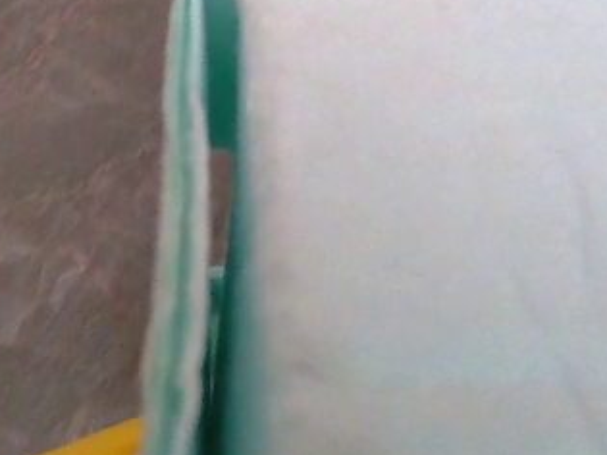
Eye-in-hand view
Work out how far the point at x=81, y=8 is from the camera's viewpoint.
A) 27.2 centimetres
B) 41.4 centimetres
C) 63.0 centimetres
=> A
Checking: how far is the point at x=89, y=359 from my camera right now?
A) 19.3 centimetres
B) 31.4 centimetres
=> A
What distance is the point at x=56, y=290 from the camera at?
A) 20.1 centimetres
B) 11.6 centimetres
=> A
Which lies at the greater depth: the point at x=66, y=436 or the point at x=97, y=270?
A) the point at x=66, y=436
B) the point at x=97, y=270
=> B
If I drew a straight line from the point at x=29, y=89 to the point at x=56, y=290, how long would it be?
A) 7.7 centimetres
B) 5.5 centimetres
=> A
